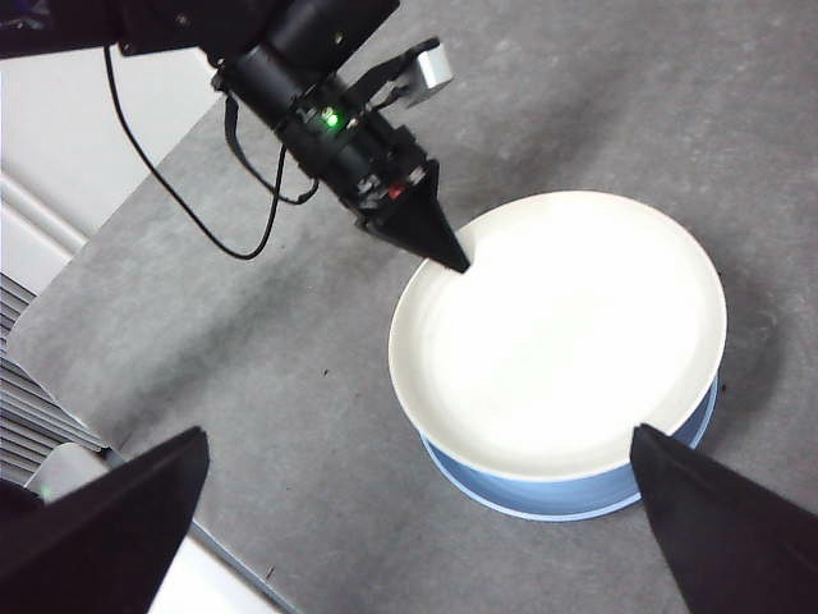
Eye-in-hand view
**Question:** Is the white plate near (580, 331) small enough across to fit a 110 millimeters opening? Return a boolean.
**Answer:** False

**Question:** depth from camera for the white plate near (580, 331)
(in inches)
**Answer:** 14.8 inches

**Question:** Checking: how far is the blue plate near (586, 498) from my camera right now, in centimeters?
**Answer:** 34.5 centimeters

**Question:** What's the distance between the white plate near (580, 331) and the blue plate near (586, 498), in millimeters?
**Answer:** 103 millimeters

